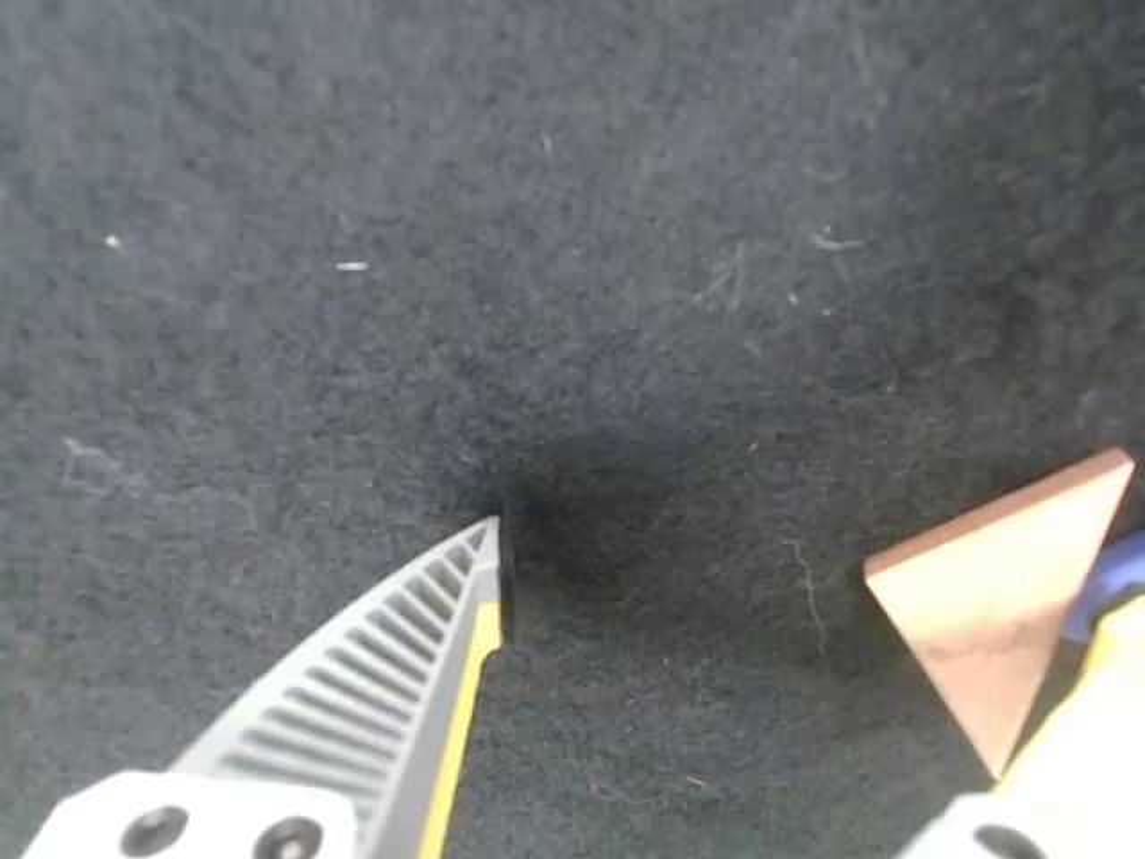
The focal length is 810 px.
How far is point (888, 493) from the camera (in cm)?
11.1
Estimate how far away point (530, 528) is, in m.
0.116
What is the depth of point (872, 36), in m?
0.081
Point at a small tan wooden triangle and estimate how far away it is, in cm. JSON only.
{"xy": [995, 609], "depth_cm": 11.7}
